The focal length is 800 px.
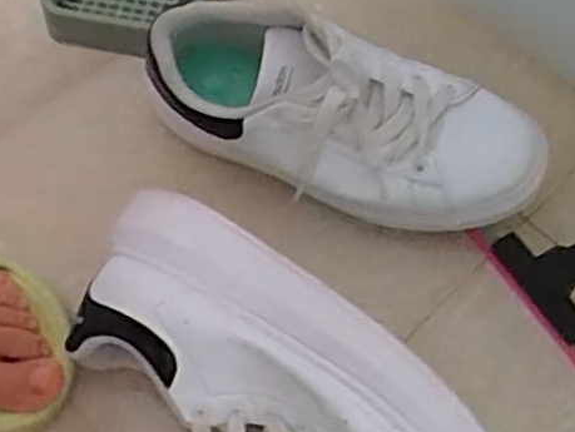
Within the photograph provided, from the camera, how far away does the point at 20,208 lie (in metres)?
0.548

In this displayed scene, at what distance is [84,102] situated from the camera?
573mm

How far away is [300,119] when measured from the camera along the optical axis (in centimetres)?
47.2

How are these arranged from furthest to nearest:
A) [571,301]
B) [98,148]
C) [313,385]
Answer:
[98,148], [571,301], [313,385]

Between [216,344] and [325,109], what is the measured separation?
0.153 m

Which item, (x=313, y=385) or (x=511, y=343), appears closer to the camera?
(x=313, y=385)

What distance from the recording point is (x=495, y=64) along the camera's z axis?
657 mm

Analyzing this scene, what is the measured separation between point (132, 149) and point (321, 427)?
0.829ft

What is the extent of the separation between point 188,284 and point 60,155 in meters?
0.189

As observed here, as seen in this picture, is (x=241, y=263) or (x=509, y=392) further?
(x=509, y=392)

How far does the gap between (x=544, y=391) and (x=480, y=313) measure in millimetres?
60

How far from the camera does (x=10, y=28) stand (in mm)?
594

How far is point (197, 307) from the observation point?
42.3cm

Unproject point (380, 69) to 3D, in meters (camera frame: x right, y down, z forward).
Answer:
(0.057, -0.090, 0.490)

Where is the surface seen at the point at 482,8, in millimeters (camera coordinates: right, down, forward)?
(150, -159, 608)

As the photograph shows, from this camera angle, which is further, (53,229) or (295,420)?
(53,229)

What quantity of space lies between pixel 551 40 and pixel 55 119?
1.243 feet

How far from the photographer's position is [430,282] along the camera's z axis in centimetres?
52.6

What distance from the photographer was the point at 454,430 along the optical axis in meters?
0.386

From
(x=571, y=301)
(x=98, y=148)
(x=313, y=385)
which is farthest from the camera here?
(x=98, y=148)

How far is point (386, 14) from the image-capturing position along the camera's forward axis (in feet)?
2.237

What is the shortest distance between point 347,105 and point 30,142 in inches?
9.54

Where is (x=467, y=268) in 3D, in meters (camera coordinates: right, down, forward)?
(0.119, 0.035, 0.525)
